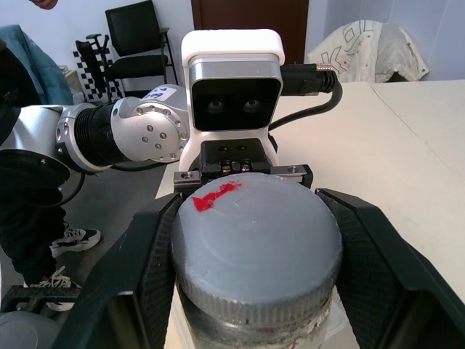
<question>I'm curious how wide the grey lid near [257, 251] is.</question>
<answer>4.5 cm</answer>
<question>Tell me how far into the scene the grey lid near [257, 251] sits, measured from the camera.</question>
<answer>7.2 cm</answer>
